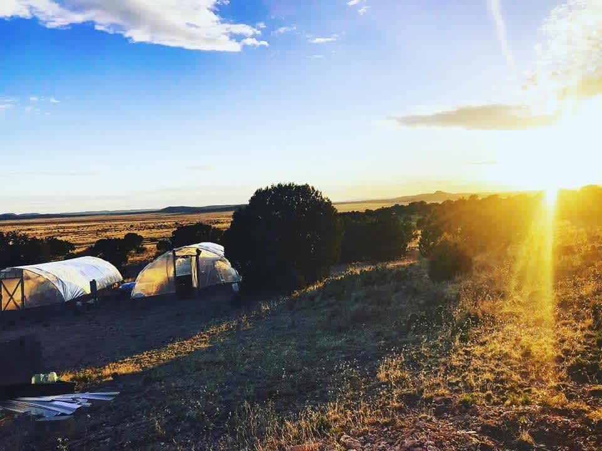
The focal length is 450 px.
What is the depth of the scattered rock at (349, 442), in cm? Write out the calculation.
Edges: (339, 442), (360, 442)
True span ≈ 31.6 cm
Span in the image = 360 - 339 = 21 px
Distance from the camera = focal length · true span / span in the image = 450 · 31.6 / 21 = 677.1 cm
